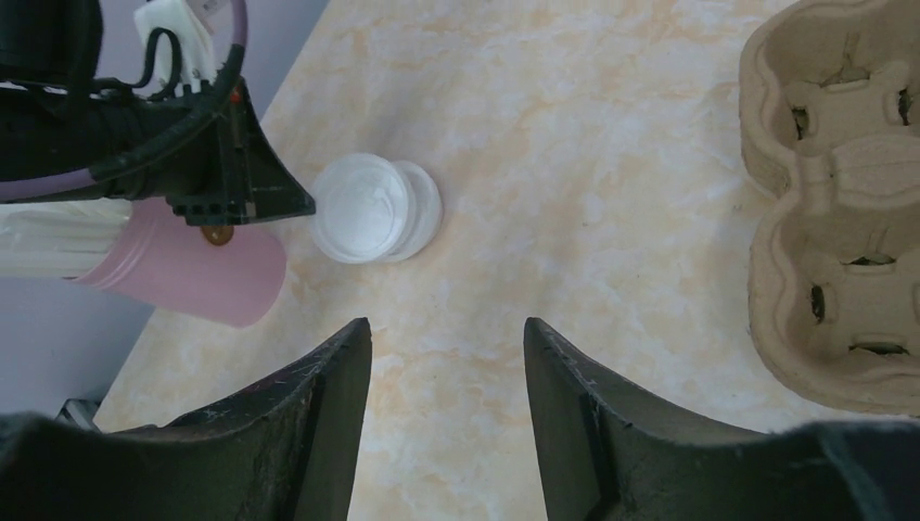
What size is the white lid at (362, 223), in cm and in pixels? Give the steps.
True size ≈ 9.3 cm
Edge pixels: (362, 154), (362, 263)
Size in pixels = 263 - 154 = 109 px
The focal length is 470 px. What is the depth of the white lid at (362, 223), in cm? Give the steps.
Distance from the camera = focal length · true size / size in pixels = 470 · 9.3 / 109 = 40.1 cm
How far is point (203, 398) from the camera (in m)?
0.478
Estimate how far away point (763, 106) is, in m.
0.250
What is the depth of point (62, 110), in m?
0.231
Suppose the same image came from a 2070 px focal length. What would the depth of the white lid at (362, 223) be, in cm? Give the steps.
Distance from the camera = focal length · true size / size in pixels = 2070 · 9.3 / 109 = 176.6 cm
